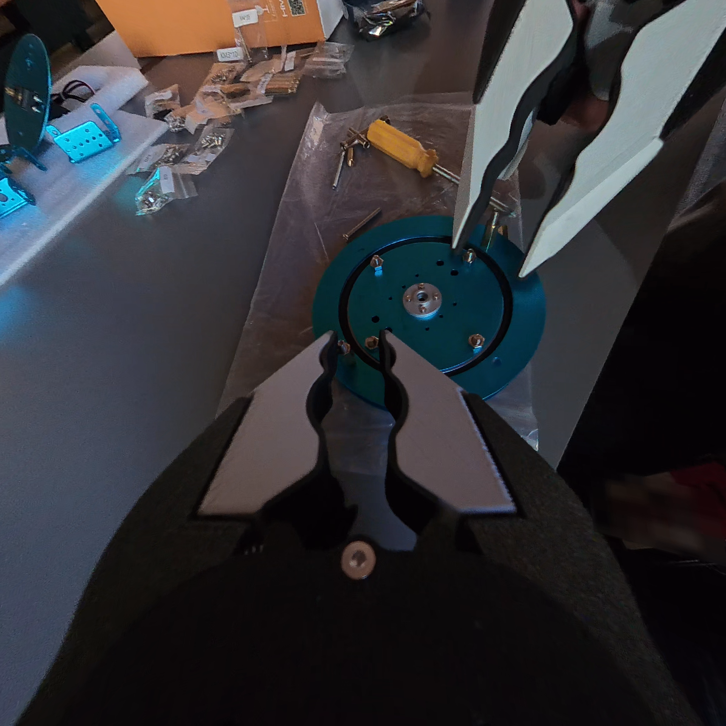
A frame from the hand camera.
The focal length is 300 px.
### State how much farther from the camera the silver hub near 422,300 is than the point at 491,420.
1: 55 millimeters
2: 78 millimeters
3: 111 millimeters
2

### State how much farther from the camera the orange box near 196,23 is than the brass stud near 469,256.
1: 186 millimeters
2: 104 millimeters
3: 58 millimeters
1

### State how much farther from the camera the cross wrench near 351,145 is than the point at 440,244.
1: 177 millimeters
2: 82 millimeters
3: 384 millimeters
2

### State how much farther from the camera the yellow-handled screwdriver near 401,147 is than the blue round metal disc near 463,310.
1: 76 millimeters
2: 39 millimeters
1

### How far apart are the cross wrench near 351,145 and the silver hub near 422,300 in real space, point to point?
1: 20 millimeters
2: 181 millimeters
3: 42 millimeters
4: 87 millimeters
2

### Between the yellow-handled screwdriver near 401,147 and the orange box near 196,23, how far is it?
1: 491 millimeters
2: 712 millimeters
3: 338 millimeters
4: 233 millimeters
3

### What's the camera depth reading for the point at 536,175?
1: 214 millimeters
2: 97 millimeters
1

